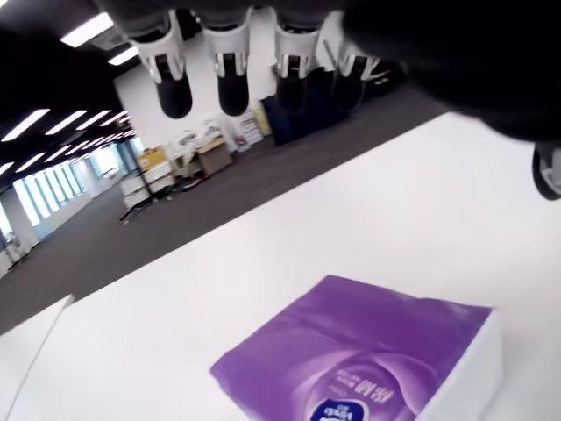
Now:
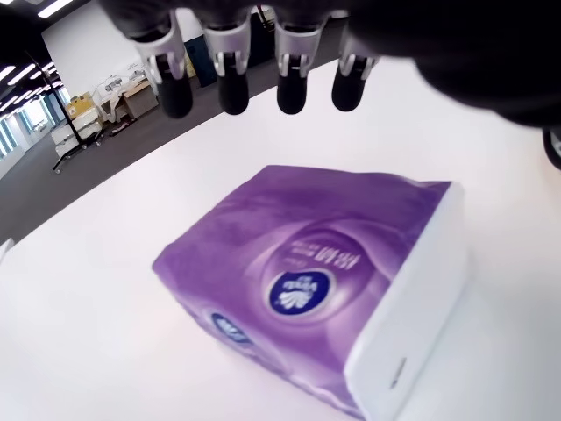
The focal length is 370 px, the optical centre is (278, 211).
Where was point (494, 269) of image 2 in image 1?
[530, 376]
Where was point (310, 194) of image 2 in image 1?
[361, 318]
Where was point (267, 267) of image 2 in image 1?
[313, 391]
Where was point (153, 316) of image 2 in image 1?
[211, 397]
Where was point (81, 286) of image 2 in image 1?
[144, 356]
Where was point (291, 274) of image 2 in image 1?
[332, 402]
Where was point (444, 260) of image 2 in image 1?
[476, 384]
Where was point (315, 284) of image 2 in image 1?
[350, 414]
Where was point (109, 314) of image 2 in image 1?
[168, 389]
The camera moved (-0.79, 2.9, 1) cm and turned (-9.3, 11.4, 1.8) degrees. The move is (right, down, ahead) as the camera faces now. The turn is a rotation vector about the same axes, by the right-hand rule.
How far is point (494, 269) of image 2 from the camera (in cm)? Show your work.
In image 1: (530, 376)
Lens distortion: too large to triangulate
Depth by eye: about 16.8 cm
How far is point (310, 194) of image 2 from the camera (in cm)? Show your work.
In image 1: (361, 318)
Lens distortion: too large to triangulate
Depth by eye: about 16.1 cm
